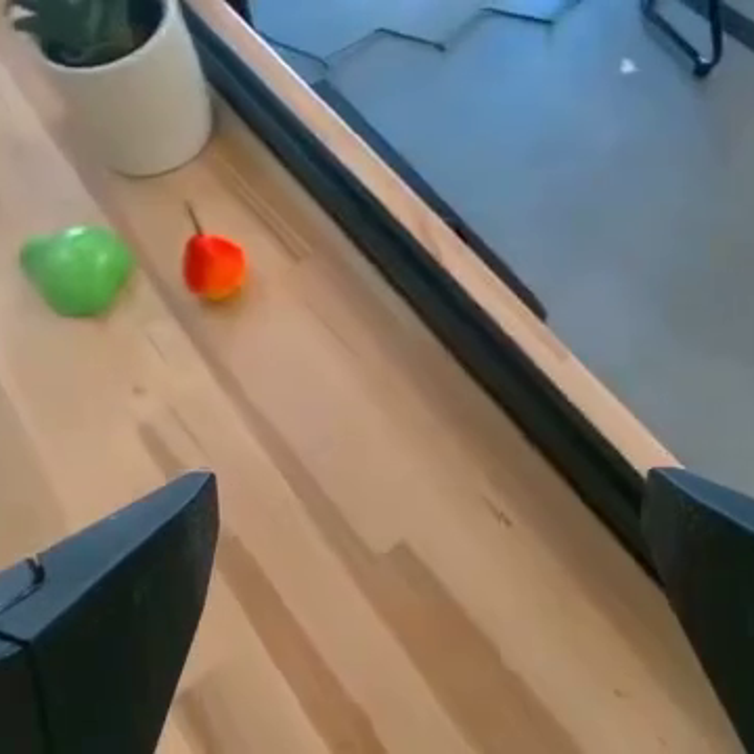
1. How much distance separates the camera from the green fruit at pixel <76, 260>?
339 mm
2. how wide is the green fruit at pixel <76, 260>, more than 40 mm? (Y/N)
Y
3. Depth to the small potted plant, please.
336 mm
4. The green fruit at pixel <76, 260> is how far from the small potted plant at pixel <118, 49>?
107 mm
